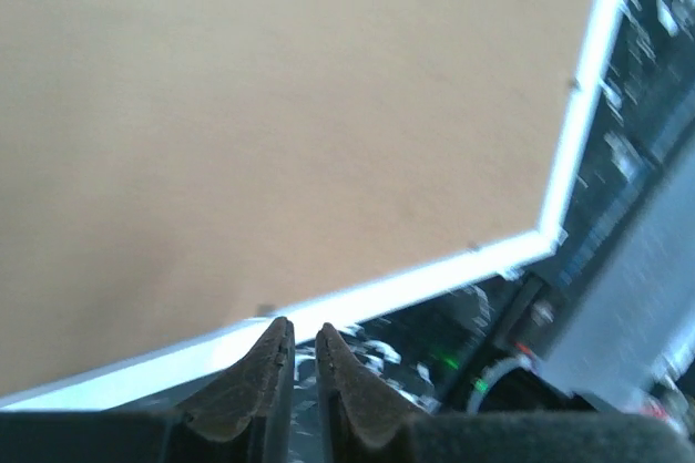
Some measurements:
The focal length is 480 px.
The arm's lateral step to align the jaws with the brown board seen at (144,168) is 6 centimeters to the left.
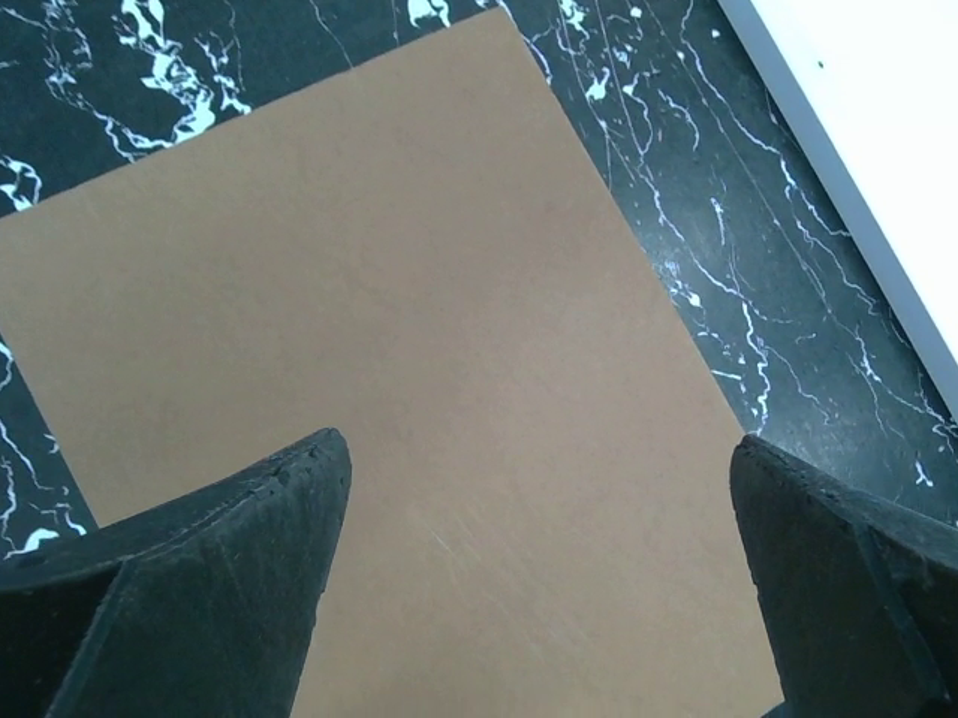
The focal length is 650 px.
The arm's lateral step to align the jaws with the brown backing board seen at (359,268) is 9 centimeters to the left.
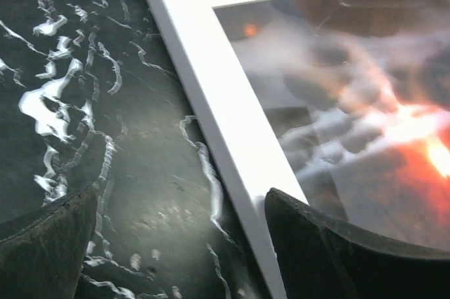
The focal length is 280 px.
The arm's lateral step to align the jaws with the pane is 14 centimeters to the right.
